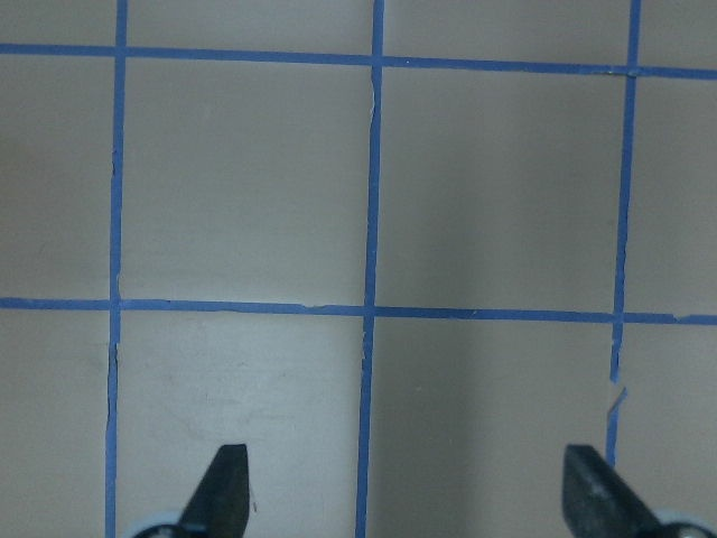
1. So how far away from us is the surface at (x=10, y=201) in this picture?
483 millimeters
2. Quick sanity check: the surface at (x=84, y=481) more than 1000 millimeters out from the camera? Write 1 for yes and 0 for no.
0
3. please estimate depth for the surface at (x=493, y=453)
502 millimeters
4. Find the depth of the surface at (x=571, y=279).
499 millimeters
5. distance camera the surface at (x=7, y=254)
484 millimeters
